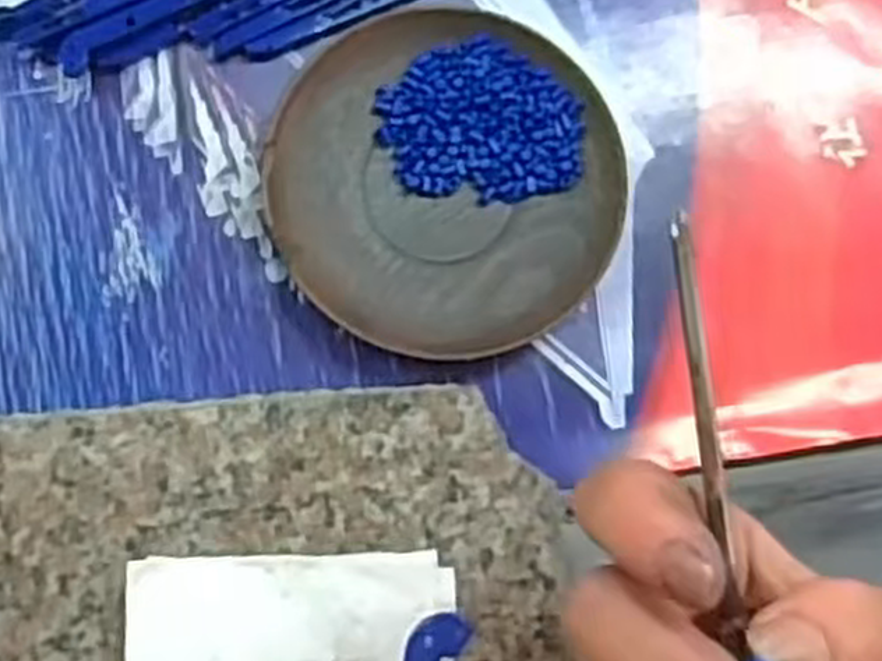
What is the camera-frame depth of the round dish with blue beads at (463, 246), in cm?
36.8
